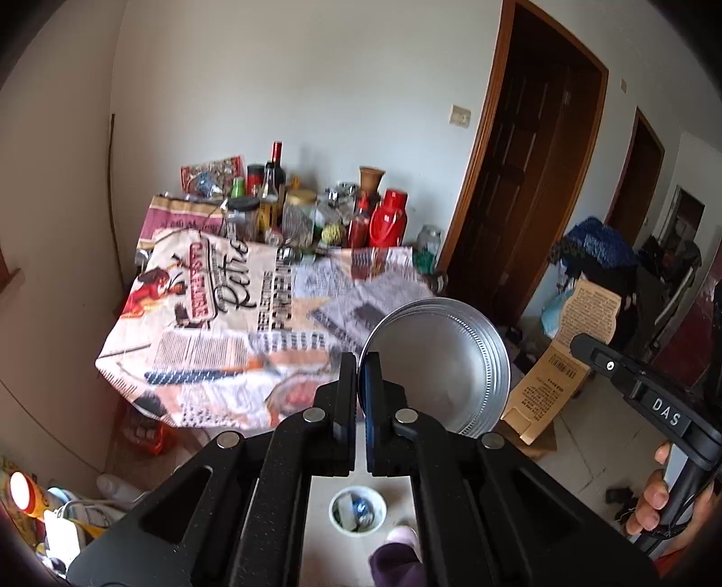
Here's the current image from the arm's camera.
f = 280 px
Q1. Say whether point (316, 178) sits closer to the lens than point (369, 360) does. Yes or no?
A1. no

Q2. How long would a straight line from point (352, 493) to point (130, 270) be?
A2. 128.1cm

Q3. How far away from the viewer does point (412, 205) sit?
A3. 112.0cm

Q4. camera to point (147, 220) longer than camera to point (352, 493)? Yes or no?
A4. no

